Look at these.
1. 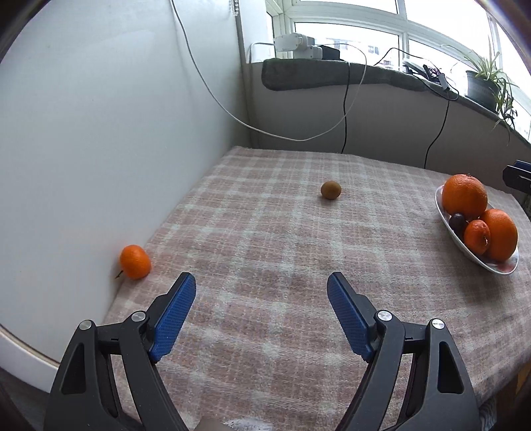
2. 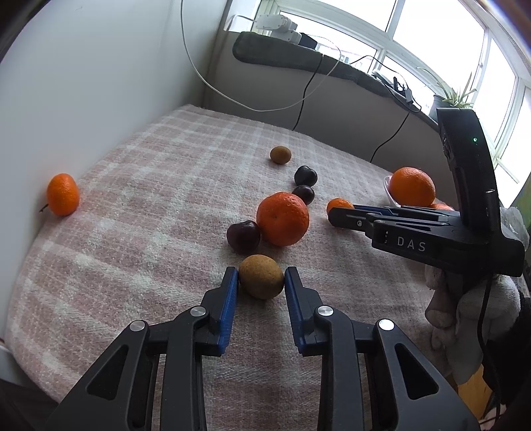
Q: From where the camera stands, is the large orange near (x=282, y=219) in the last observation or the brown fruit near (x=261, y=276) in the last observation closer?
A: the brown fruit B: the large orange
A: A
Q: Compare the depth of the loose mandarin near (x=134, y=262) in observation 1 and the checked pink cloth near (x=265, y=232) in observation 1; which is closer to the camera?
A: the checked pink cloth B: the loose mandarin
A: B
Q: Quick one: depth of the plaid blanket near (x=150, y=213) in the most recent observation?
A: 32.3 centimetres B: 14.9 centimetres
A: B
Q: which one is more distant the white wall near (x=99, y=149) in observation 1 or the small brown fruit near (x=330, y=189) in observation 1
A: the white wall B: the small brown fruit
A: B
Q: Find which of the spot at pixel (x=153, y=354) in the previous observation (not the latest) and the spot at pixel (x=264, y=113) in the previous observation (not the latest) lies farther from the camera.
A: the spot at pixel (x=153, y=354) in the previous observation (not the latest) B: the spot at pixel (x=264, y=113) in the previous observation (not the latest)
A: B
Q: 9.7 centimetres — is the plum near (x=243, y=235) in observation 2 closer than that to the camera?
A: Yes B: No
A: B
